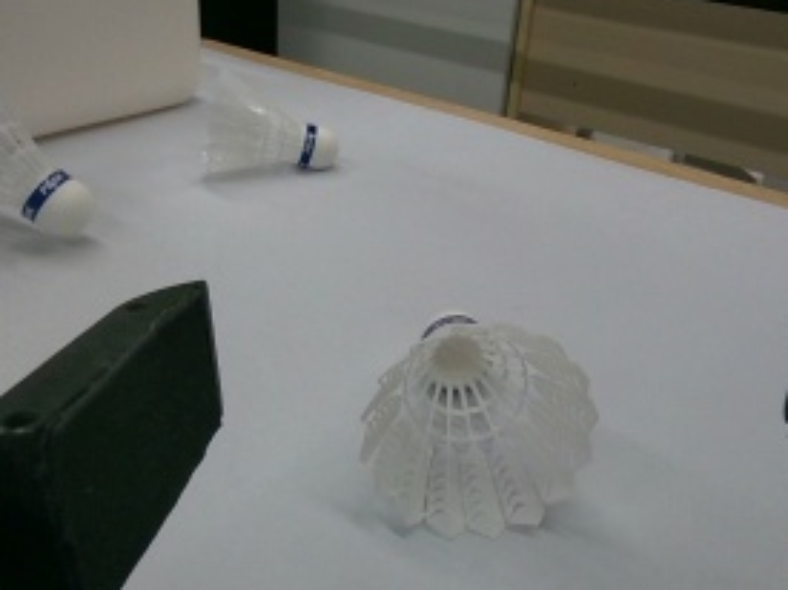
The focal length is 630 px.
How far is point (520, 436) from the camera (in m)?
0.205
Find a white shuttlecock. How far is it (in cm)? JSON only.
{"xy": [479, 416], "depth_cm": 20.8}
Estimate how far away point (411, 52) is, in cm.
163.9
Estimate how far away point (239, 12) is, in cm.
142.7
